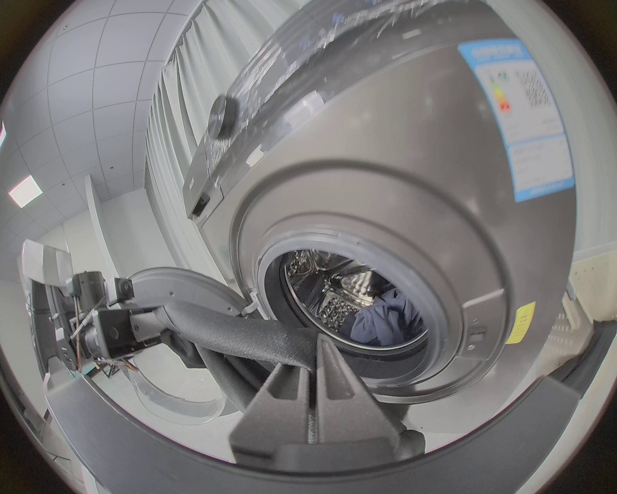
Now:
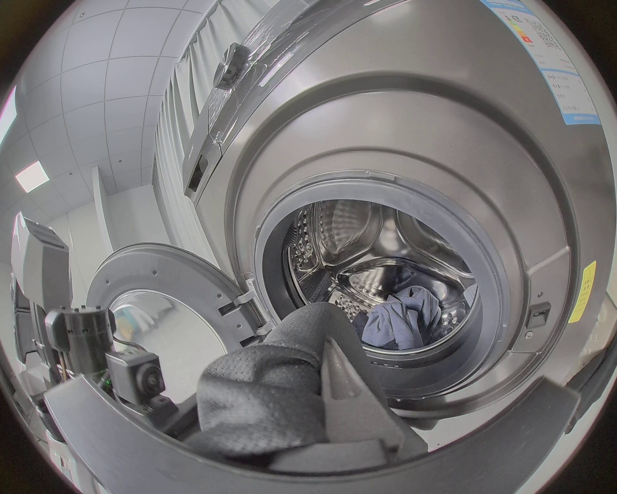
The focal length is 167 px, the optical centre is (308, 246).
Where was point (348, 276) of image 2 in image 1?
[340, 279]
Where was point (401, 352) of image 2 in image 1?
[382, 348]
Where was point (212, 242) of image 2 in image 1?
[216, 259]
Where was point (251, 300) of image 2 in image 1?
[255, 310]
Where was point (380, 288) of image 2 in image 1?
[369, 288]
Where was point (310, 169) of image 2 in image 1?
[298, 222]
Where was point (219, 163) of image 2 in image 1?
[221, 203]
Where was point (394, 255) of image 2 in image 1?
hidden
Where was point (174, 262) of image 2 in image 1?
[188, 283]
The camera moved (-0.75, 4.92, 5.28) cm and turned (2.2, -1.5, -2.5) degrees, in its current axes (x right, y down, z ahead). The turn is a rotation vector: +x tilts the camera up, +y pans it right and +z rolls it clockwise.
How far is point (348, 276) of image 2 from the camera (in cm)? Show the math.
In image 1: (340, 279)
Lens distortion: small
Without the rotation = (340, 279) rotated by (-2.2, 1.5, 2.5) degrees = (343, 287)
Disparity in y = 287 - 276 = 11 px
Pixels from centre = 287 - 246 = 41 px
Depth = (focal length * move down - pixels from centre * move ahead) / disparity = (167 * 4.92 - 41 * 5.28) / 11 = (821.64 - 216.48) / 11 = 605.16 / 11 = 55.0 cm
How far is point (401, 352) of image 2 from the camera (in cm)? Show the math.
In image 1: (382, 348)
Lens distortion: too large to triangulate
Estimated depth ~ 24.4 cm
